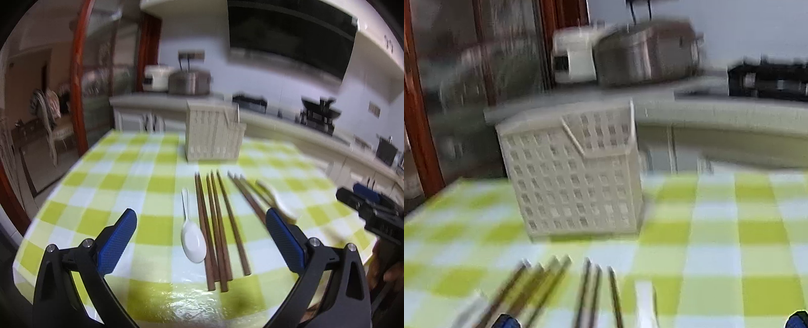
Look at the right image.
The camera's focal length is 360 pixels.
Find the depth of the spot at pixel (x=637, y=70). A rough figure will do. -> Estimated at 1.04 m.
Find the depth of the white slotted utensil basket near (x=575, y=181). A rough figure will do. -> Estimated at 0.42 m.
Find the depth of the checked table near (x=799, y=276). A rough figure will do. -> Estimated at 0.30 m.
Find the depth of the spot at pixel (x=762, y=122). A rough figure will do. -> Estimated at 0.59 m.
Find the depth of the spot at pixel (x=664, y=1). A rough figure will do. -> Estimated at 1.30 m.
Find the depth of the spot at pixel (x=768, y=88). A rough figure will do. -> Estimated at 0.77 m.
